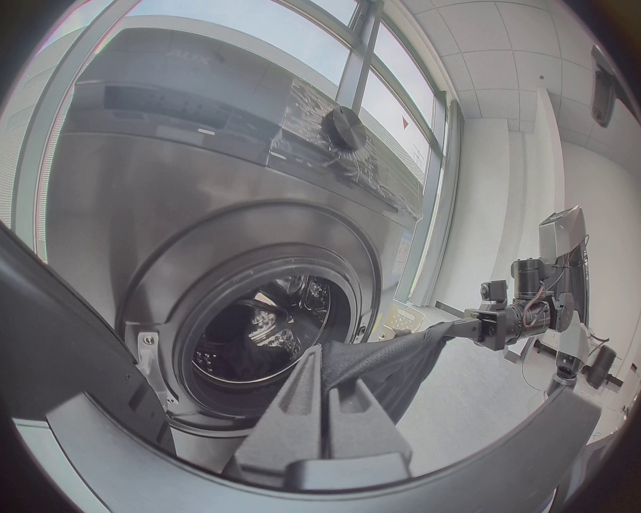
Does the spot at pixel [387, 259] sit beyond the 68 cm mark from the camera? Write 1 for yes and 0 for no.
0

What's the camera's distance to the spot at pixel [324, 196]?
20.5 cm

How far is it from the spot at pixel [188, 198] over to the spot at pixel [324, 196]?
14.6 cm

